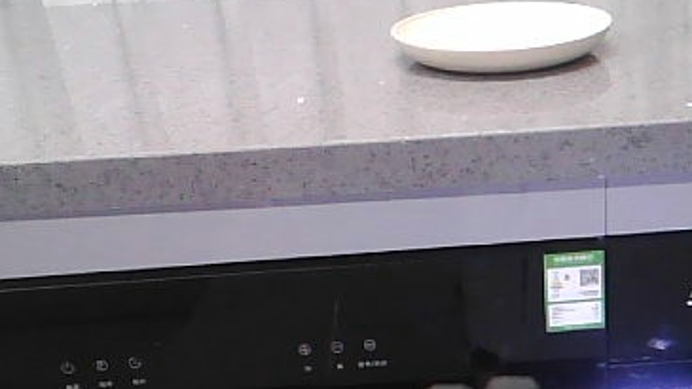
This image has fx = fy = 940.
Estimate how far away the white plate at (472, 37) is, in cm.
85.0
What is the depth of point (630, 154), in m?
0.652
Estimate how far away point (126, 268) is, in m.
0.674
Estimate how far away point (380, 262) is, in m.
0.686
